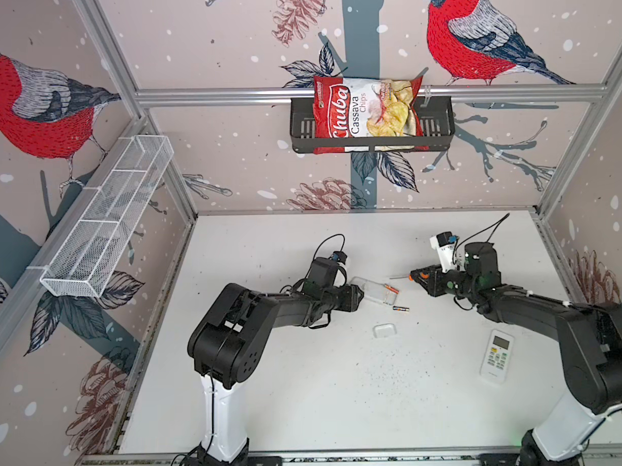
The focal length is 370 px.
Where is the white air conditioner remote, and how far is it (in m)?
(496, 358), 0.894 m
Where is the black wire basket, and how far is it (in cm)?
(438, 118), 96.1 cm
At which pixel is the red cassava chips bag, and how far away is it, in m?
(343, 108), 0.884 m
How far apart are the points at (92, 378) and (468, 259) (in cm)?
85.5
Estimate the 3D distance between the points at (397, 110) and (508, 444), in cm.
78.6
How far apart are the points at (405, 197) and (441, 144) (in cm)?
32.8
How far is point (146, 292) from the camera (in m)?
1.026
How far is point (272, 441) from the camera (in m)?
0.814
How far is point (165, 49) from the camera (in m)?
0.863
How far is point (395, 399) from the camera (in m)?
0.848
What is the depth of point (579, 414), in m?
0.533
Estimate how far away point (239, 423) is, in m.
0.628
